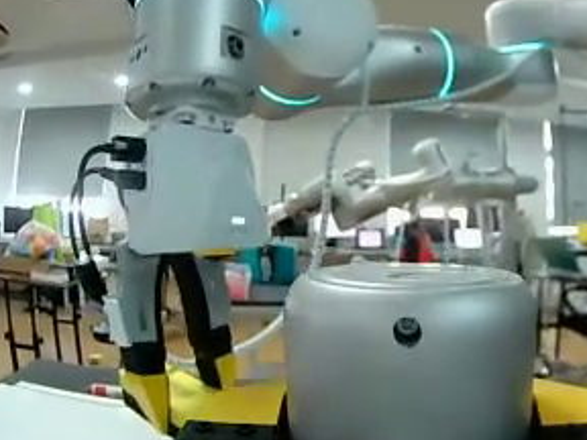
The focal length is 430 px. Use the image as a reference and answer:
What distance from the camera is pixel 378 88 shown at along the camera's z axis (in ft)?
1.50

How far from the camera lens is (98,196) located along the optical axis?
4.87 m

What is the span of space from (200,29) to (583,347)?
130.53 inches

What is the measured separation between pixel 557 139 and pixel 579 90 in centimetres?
78.5

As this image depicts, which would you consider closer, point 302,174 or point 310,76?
point 310,76

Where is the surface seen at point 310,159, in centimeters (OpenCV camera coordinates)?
(19.4, -69.4, 501.0)

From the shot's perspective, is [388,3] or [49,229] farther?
[388,3]

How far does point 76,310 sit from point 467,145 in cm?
445.1

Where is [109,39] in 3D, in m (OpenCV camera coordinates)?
(-1.837, -1.597, 3.561)

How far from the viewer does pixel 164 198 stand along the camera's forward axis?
0.24m

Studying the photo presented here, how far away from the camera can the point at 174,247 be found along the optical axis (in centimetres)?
24.4

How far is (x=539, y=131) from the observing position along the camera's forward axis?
457.9cm

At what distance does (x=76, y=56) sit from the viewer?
12.589 feet

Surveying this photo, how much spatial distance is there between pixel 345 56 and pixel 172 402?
0.29 meters

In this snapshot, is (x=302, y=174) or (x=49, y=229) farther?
(x=302, y=174)

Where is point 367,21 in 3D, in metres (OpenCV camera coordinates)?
(0.055, -0.166, 0.331)

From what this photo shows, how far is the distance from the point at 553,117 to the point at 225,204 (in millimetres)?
5260

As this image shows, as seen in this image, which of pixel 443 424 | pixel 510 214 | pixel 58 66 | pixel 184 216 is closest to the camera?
pixel 443 424

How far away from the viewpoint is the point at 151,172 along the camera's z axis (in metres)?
0.24

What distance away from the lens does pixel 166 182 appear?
24.5 centimetres

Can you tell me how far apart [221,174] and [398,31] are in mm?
312

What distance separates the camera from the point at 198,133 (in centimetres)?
25.9

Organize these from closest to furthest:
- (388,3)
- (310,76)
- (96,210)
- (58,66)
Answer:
(310,76), (388,3), (58,66), (96,210)
